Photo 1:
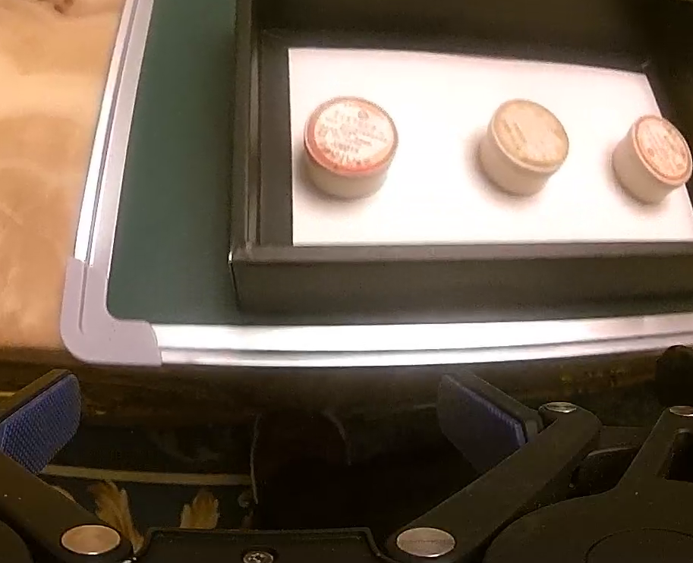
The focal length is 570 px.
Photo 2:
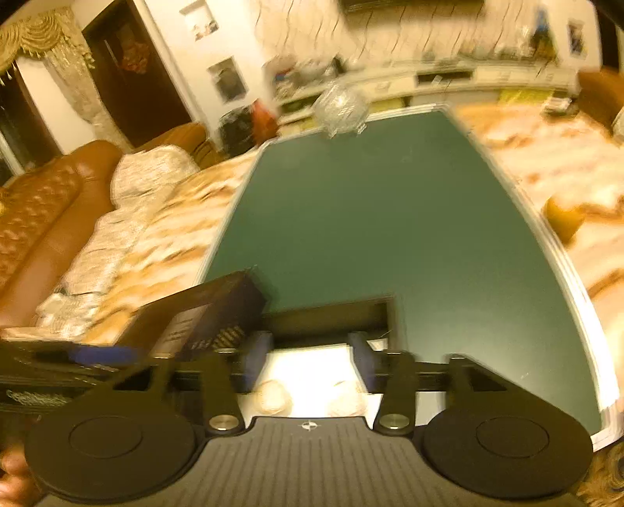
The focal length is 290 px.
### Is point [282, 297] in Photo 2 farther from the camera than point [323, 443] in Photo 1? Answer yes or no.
No.

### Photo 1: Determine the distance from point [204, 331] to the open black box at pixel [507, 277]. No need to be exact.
Approximately 12 centimetres.

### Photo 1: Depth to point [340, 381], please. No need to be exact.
Approximately 25 centimetres.

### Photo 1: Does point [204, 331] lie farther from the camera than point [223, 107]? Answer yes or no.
No.

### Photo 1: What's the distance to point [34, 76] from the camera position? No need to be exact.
Approximately 28 centimetres.

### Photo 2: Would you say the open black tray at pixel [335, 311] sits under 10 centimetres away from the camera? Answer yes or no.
No.

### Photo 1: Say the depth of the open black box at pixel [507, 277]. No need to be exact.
Approximately 21 centimetres.

